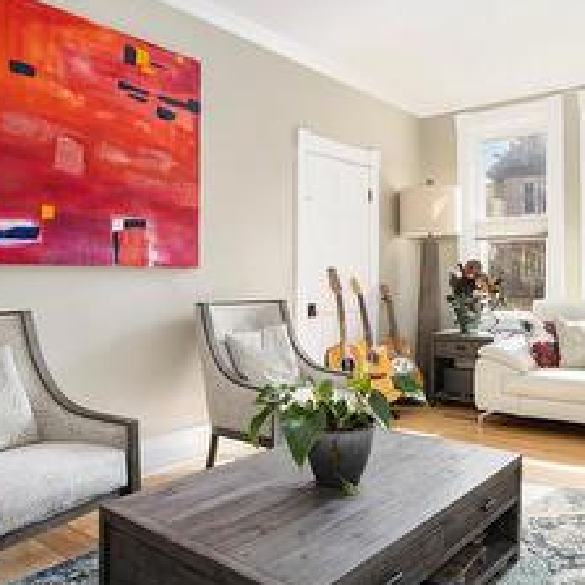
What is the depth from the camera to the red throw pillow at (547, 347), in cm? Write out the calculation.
Edge pixels: (543, 321), (552, 368)
Actual size parallel to the image plane ~ 34.5 cm
Size in the image = sqrt((552 - 543)**2 + (368 - 321)**2) = 48 px
Focal length ~ 570 px
Depth = focal length * actual size / size in the image = 570 * 34.5 / 48 = 409.7 cm
